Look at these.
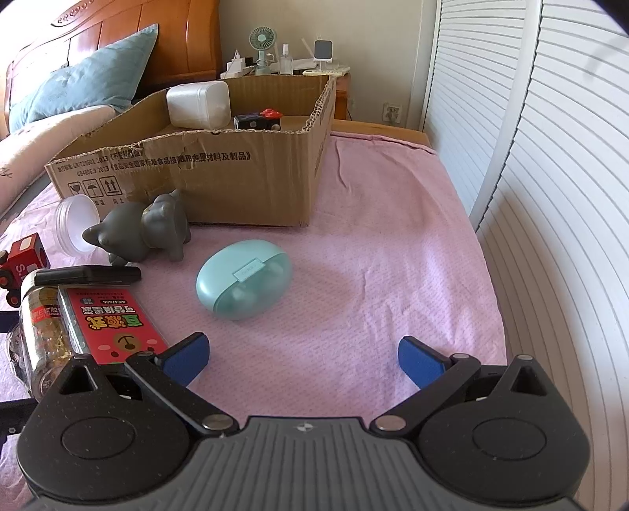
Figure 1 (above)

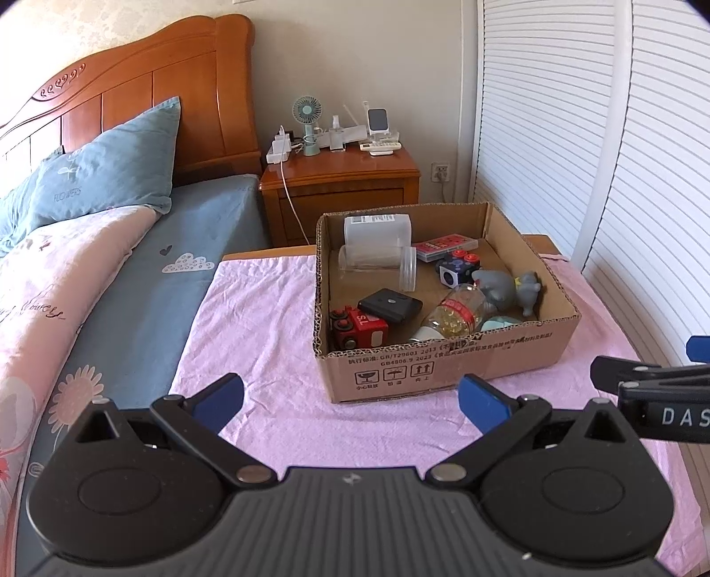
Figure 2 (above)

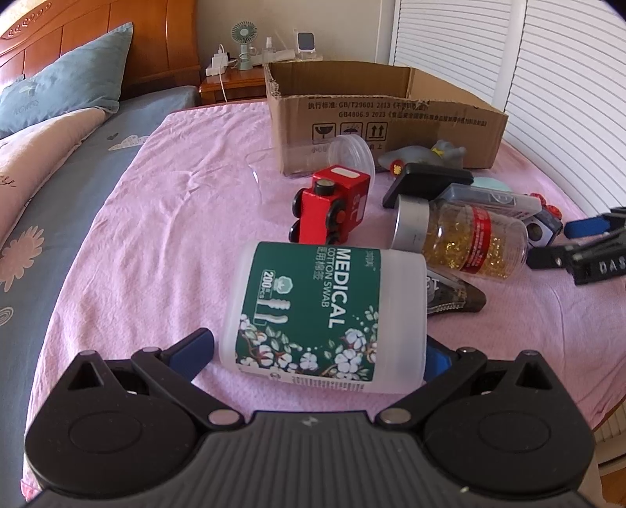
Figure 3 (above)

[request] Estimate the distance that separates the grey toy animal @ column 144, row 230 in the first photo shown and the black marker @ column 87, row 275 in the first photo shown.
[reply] about 5.2 centimetres
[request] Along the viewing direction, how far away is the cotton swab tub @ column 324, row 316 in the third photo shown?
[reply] about 11.1 centimetres
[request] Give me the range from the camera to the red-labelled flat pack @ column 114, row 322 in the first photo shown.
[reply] about 13.4 centimetres
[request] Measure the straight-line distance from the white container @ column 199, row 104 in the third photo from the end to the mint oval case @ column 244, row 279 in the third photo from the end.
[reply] about 27.7 centimetres
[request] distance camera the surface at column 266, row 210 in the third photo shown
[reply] about 22.5 centimetres
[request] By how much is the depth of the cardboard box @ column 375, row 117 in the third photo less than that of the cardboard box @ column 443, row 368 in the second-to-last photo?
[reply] 5.4 centimetres
